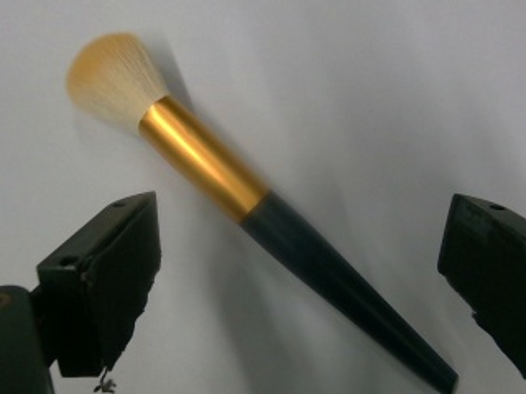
Operator: In this gripper camera view, is the gold ferrule located at [171, 127] narrow enough to fit between fingers that open to 40mm?
Options: No | Yes
Robot: Yes
Operator: If the gold ferrule located at [171, 127] marks the destination, how far should the makeup brush located at [115, 86] travel left/right, up/down and forward/back as the camera sees it?
Options: left 20mm; down 15mm; back 5mm | right 20mm; down 15mm; back 5mm
Robot: right 20mm; down 15mm; back 5mm
